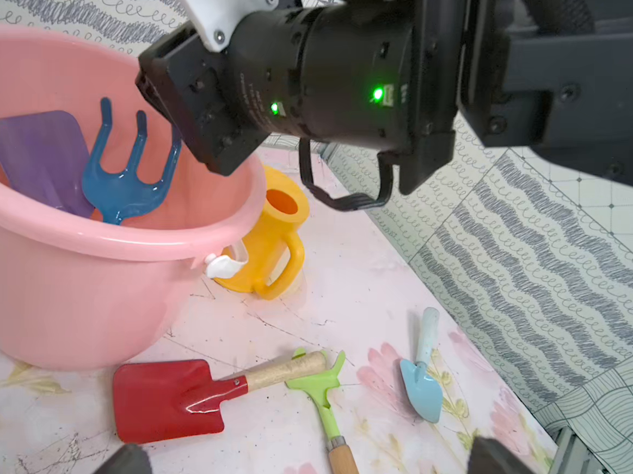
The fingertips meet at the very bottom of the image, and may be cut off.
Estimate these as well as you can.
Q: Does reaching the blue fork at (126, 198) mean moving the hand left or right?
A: Left
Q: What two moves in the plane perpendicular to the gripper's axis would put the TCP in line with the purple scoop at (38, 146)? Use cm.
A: Left: 21.7 cm, up: 2.8 cm
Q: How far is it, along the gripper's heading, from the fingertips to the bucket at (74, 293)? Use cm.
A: 12.3 cm
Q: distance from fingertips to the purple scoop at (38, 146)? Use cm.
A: 32.3 cm
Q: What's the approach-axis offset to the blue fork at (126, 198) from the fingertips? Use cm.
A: 24.7 cm
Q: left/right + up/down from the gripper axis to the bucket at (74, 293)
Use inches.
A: Left: 5.5 in, down: 1.2 in
